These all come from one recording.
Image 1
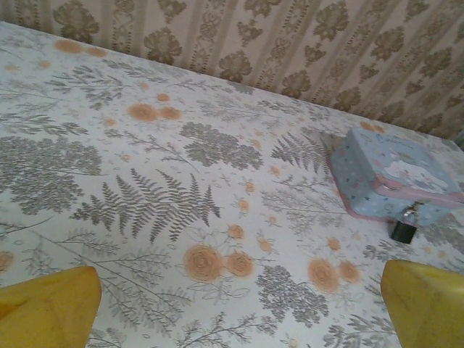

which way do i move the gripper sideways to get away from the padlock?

Left.

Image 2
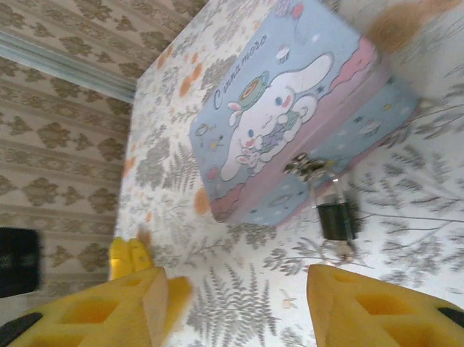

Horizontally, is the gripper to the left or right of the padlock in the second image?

Left.

